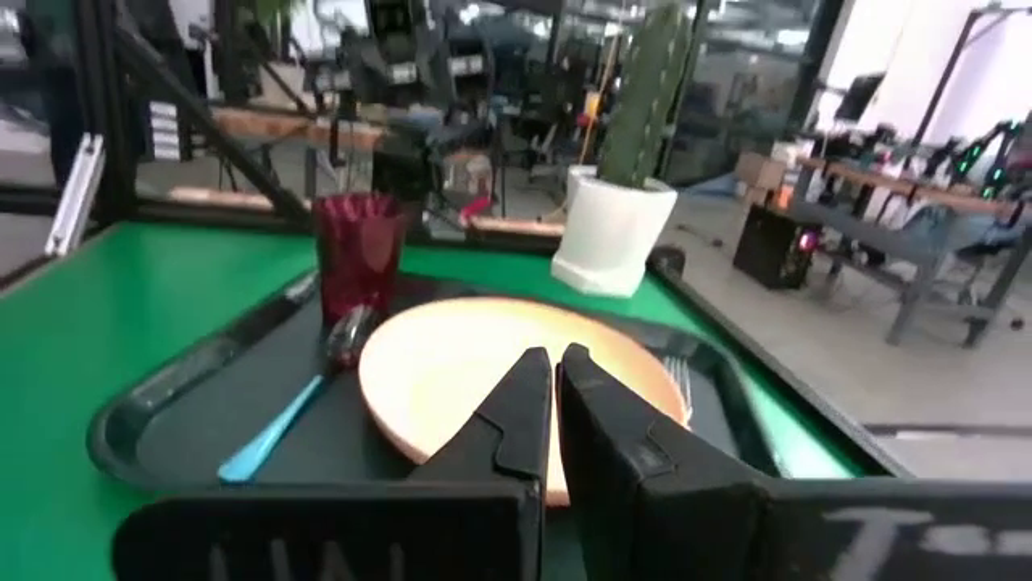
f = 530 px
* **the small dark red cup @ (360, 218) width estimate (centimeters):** 6.9
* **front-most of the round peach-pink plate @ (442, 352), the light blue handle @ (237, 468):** light blue handle
